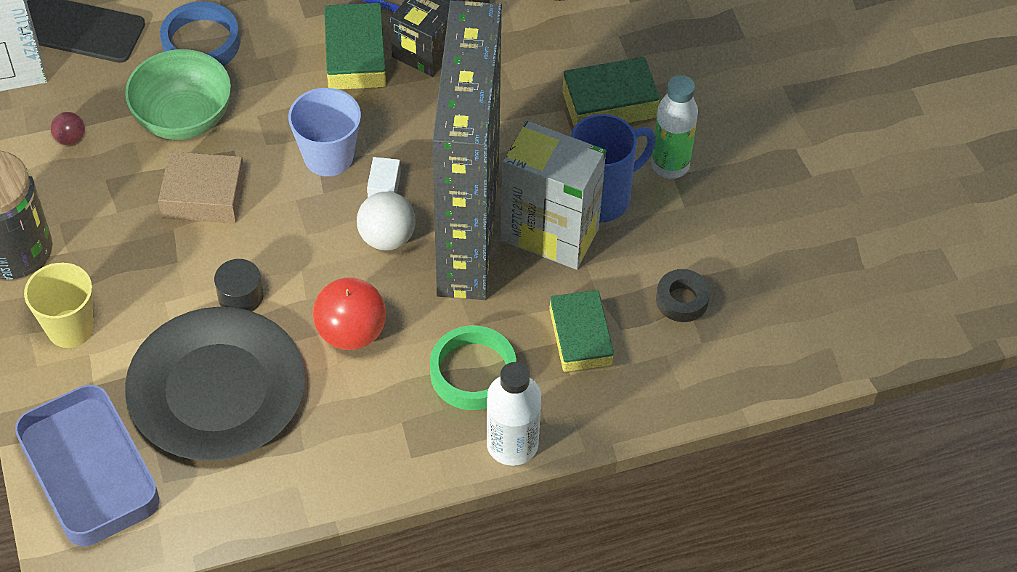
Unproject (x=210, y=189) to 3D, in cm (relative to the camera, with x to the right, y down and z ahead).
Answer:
(-34.1, -11.1, 220.8)

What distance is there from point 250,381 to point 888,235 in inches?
29.54

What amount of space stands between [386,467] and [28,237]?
47.5 centimetres

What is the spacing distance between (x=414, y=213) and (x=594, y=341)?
0.851ft

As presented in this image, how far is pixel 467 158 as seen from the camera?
1.96 meters

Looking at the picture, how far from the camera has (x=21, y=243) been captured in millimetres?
2126

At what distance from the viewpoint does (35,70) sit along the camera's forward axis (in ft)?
7.59

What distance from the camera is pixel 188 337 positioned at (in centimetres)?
212.7

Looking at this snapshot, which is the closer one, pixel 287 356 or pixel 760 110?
pixel 287 356

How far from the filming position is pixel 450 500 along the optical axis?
79.99 inches

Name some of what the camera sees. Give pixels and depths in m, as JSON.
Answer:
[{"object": "box", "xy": [551, 194], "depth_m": 2.099}, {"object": "cylinder", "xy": [239, 284], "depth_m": 2.133}]

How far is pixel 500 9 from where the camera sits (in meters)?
2.03

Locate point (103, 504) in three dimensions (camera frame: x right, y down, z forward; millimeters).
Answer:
(-424, 229, 2020)

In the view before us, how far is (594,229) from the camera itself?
220.5cm

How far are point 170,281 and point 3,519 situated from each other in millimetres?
808

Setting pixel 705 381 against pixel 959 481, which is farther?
pixel 959 481

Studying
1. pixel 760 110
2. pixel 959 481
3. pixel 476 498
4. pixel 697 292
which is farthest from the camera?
pixel 959 481

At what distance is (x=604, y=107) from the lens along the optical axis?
7.474 feet
